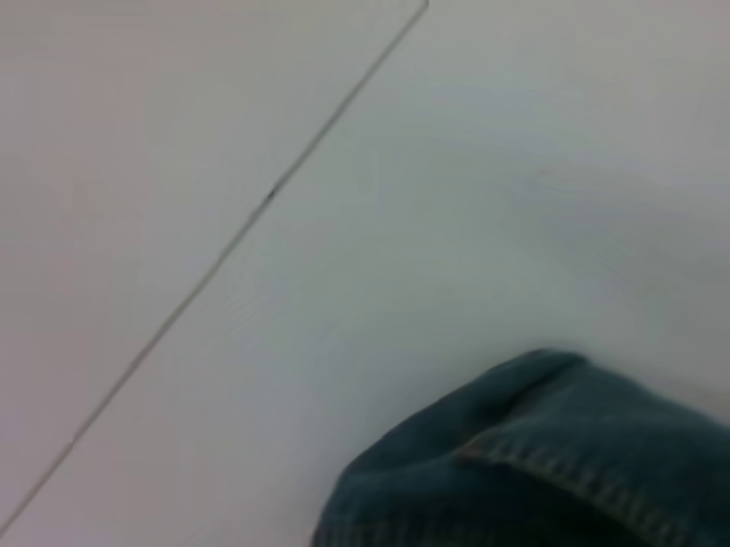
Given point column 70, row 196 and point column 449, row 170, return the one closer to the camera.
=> Point column 449, row 170.
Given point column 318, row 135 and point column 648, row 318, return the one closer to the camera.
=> Point column 648, row 318.
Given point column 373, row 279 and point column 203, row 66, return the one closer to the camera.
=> Point column 373, row 279.
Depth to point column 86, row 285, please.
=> 46.6 centimeters.
